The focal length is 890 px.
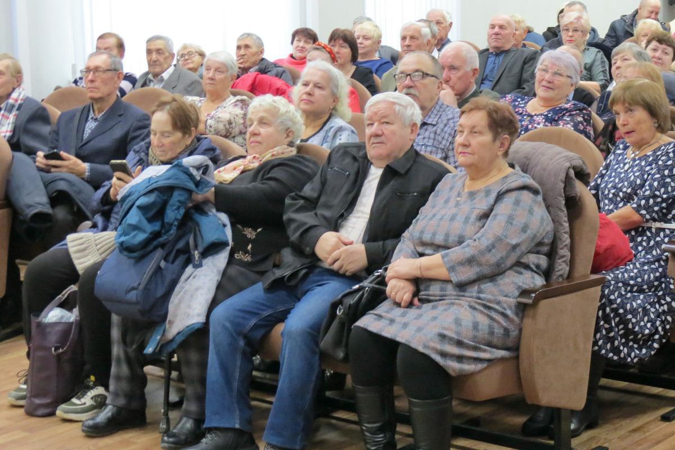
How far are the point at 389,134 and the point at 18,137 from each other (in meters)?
2.29

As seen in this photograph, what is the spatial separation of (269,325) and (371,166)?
2.00 ft

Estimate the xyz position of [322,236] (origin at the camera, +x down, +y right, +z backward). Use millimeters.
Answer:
(35, -45, -2715)

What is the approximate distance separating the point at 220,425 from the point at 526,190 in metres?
1.11

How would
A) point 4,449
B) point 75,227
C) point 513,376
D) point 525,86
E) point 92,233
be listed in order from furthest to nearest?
point 525,86, point 75,227, point 92,233, point 4,449, point 513,376

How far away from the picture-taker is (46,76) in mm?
7137

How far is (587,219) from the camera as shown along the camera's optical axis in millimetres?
2471

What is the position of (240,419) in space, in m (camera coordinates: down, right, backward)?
(0.57, -0.29, -2.62)

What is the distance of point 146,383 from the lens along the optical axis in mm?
3031

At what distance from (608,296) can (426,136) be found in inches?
43.1

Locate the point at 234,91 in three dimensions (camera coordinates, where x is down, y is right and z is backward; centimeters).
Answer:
(-73, -57, -490)

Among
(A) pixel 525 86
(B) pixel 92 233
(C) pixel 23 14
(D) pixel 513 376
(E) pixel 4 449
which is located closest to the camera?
(D) pixel 513 376

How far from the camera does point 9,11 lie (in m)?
6.92

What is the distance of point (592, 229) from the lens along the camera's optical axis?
2.48 metres

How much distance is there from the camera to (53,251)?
333 centimetres

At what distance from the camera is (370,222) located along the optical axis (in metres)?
2.72

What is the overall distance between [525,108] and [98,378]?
7.33 feet

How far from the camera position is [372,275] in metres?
2.59

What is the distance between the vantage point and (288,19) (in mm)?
8625

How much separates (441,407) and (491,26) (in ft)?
13.3

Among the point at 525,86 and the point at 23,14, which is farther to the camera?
the point at 23,14

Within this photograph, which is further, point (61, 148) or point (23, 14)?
point (23, 14)
